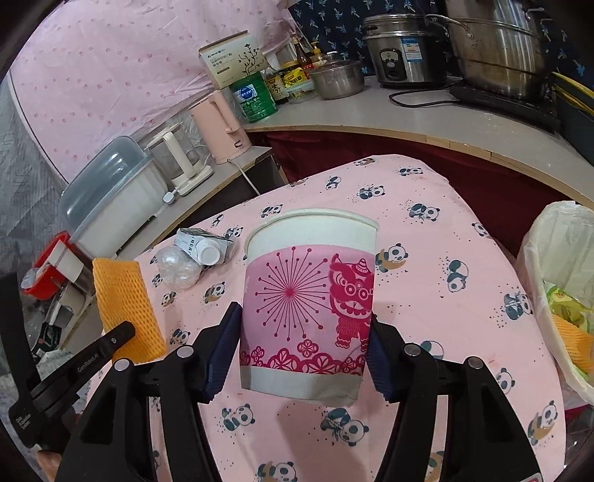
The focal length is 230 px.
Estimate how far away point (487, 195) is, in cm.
32.1
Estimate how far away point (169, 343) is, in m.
0.253
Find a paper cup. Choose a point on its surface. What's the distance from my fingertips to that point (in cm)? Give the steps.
Where the fingertips would meet: pixel (300, 312), depth ≈ 12.9 cm
Paper cup: pixel (310, 308), depth ≈ 9.2 cm
Forward = object depth - fingertip depth = 9.2 - 12.9 = -3.7 cm
Right of the fingertips ≈ 0.4 cm
Down from the fingertips ≈ -1.3 cm
Distance = sqrt(forward^2 + right^2 + down^2) = sqrt((-3.7)^2 + 0.4^2 + (-1.3)^2) = 3.9 cm
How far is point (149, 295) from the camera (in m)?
0.349
